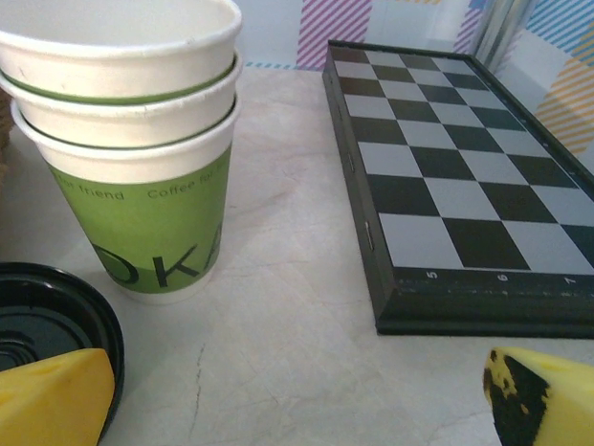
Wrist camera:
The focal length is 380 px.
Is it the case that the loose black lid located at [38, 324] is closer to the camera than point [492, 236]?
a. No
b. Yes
b
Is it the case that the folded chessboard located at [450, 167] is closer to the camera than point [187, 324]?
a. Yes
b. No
b
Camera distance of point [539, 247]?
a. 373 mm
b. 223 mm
b
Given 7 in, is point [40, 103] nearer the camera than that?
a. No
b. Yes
b
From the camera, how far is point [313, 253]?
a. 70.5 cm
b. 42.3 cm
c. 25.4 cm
c
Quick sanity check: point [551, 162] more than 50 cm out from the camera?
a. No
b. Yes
a
